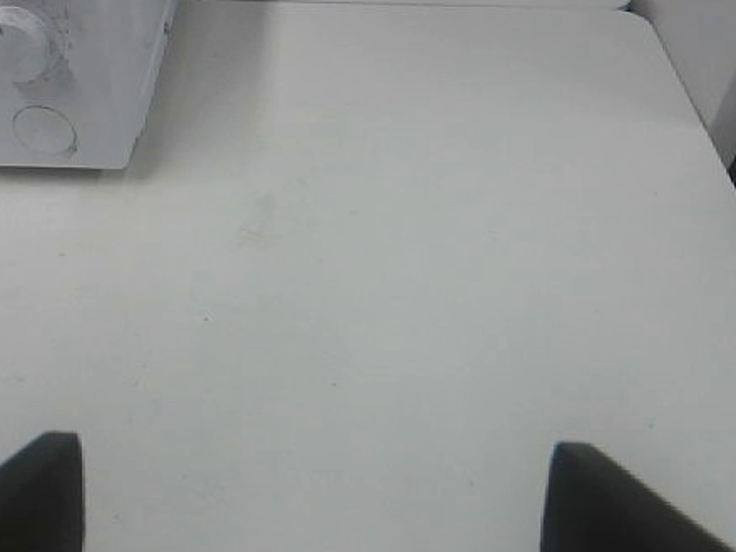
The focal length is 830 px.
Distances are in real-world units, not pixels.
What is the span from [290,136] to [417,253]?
13.8 cm

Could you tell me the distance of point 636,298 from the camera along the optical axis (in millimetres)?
487

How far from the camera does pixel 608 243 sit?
0.518m

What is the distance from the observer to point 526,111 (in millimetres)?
610

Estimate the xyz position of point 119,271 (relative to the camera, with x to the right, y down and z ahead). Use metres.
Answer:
(-0.144, -0.002, 0.477)

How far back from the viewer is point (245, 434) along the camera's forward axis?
406 millimetres

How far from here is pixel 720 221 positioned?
53.9 cm

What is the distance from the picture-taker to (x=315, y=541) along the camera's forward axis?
0.371 meters

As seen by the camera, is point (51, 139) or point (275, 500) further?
point (51, 139)

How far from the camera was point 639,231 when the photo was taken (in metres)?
0.527

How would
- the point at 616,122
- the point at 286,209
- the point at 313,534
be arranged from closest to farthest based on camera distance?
the point at 313,534
the point at 286,209
the point at 616,122

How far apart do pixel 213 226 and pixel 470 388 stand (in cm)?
18.7

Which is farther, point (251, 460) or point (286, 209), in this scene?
point (286, 209)

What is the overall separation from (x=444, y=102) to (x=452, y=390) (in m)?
0.258

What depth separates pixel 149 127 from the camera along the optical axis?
0.572 meters

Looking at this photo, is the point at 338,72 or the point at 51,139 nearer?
the point at 51,139

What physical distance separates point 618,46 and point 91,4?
41.8 centimetres

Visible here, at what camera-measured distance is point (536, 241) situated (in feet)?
1.690

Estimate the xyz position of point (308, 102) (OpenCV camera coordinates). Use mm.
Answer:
(-43, -125, 602)

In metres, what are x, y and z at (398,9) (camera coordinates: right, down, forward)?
(0.025, -0.221, 0.699)

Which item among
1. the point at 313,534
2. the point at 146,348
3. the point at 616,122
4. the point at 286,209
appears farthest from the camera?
the point at 616,122

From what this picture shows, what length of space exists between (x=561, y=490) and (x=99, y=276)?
40.1cm

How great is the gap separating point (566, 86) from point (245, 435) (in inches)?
14.89
